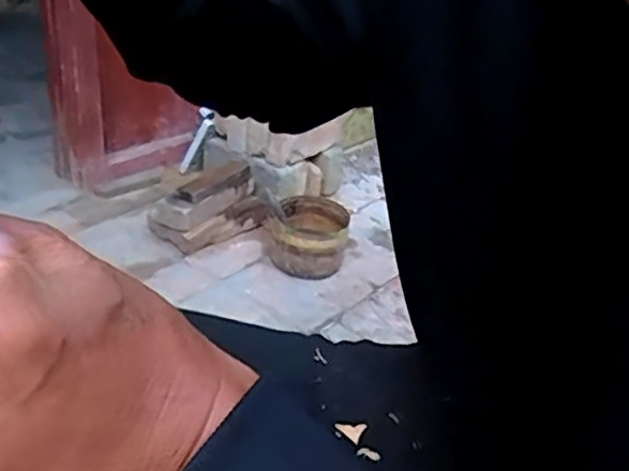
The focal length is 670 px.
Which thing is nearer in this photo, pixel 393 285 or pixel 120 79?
pixel 393 285

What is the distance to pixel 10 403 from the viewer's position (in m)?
0.153

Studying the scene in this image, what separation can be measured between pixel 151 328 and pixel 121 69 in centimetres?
155.1

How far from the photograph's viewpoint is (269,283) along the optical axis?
134.6cm

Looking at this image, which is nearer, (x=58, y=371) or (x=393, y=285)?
(x=58, y=371)

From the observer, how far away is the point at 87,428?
17.2 cm

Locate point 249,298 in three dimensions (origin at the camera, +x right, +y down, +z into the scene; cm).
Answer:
(-12.4, 11.9, 127.6)

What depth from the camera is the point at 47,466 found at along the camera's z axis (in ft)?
0.551

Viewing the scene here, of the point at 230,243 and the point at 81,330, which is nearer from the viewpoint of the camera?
the point at 81,330

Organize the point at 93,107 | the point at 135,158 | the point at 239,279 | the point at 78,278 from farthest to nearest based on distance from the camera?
the point at 135,158 → the point at 93,107 → the point at 239,279 → the point at 78,278

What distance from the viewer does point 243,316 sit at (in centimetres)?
122.0

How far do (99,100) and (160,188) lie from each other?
0.859 feet

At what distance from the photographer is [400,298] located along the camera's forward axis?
1.373 meters

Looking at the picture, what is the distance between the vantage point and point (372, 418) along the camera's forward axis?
16.99 inches

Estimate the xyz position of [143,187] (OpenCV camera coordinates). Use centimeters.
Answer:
(-41.8, -11.6, 163.5)

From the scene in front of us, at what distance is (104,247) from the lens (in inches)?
54.69

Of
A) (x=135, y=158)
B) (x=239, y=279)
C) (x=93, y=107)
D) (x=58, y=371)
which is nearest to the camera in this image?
(x=58, y=371)

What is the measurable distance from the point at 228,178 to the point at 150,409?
1344mm

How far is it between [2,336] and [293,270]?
1.231 meters

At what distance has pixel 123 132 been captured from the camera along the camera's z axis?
1.682 metres

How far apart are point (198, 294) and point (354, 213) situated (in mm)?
581

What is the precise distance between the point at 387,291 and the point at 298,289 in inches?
7.43

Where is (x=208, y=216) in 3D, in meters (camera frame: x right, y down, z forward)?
(-0.227, -0.040, 1.439)
